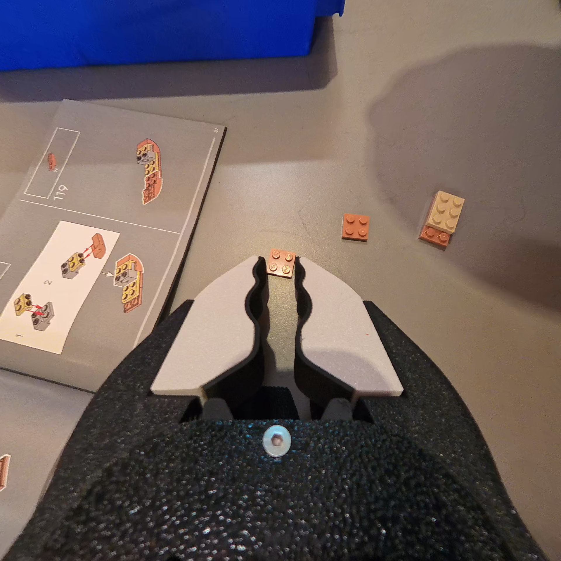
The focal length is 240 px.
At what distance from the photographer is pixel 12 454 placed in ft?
0.314

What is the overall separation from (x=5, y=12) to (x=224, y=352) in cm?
25.9

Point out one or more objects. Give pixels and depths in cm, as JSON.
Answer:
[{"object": "open instruction booklet", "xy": [121, 212], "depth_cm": 15.5}, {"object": "orange-brown square plate", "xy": [356, 226], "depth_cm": 15.0}, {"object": "small square brown plate", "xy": [281, 263], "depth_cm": 14.7}, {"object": "matte grey table", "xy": [303, 182], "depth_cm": 16.0}]

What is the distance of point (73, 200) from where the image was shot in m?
0.158

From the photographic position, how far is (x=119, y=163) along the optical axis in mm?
164

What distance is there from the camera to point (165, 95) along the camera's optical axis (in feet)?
0.580

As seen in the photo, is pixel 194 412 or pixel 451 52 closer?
pixel 194 412

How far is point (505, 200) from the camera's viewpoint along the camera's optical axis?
6.02 inches

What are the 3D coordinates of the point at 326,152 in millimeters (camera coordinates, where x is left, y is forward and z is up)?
(-32, 164, 89)

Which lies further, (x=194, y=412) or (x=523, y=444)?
(x=523, y=444)

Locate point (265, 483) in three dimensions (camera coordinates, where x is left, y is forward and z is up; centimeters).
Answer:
(0.3, 4.3, -3.7)

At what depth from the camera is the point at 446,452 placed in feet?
0.167

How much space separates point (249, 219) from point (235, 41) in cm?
12.9

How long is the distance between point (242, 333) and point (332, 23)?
25.5 centimetres

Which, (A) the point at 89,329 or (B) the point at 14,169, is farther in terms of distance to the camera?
(B) the point at 14,169

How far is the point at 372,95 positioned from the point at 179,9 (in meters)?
0.137

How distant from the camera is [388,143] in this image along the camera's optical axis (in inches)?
6.46

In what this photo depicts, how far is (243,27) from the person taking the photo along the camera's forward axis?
0.156 meters
